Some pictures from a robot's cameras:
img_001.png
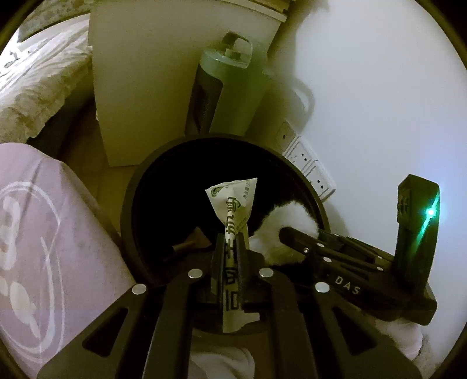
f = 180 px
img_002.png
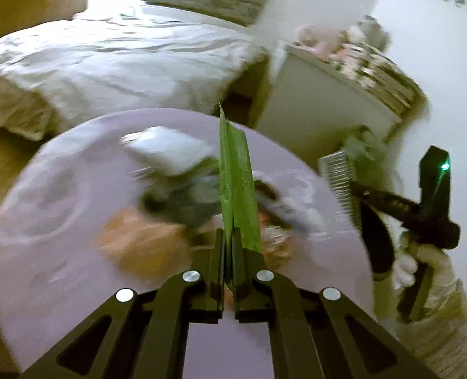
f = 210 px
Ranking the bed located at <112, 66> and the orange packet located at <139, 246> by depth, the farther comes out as the bed.
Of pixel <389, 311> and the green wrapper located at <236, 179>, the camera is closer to the green wrapper located at <236, 179>.
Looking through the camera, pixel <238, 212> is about 13cm away.
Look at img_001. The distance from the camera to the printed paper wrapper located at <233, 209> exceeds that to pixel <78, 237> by 5cm.
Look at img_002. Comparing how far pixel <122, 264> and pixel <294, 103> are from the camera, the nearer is pixel <122, 264>.
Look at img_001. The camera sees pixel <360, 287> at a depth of 9cm.
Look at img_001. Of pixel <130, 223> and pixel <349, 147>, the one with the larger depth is pixel <349, 147>.
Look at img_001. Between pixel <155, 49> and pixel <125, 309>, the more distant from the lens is pixel <155, 49>.
